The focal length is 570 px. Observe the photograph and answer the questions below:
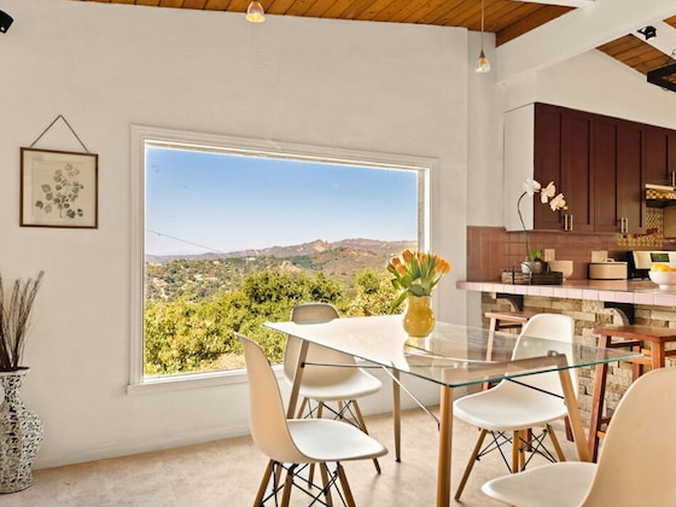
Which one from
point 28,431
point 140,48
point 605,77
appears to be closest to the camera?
point 28,431

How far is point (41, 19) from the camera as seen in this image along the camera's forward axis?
334cm

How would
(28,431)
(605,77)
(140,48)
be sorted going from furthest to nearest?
(605,77)
(140,48)
(28,431)

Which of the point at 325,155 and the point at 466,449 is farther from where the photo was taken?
the point at 325,155

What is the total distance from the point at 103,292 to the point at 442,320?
2590mm

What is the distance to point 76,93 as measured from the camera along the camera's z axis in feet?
11.3

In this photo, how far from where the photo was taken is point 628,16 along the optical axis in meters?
3.79

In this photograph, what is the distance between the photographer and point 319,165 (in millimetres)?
4325

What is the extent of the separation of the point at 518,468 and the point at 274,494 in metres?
1.36

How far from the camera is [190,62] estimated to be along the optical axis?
3.74 meters

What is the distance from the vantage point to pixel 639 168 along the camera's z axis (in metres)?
5.37

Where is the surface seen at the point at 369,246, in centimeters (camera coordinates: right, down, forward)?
(26, -5, 457)

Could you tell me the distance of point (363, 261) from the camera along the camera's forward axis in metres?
4.56

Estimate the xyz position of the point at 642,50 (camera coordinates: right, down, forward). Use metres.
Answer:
(2.75, -1.83, 5.10)

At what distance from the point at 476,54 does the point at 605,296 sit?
2.50m

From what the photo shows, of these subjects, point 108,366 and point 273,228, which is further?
point 273,228

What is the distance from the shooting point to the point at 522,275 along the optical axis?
444cm

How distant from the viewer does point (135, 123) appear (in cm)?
359

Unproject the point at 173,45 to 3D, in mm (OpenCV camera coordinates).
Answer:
(-1058, -1338, 3697)

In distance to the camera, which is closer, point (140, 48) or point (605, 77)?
point (140, 48)

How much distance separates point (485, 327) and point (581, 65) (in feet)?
8.19

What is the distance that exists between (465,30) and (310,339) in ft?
11.0

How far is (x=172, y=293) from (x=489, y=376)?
8.34 feet
